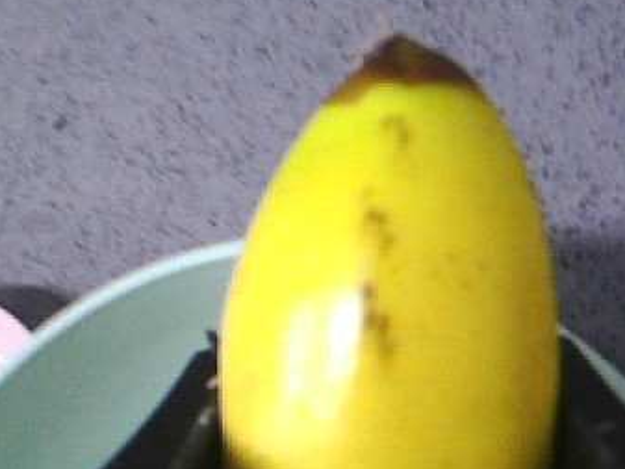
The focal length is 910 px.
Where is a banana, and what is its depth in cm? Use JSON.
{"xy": [388, 393], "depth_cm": 8.7}
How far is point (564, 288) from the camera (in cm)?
25.2
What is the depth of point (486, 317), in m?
0.092
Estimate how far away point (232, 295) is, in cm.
10.5
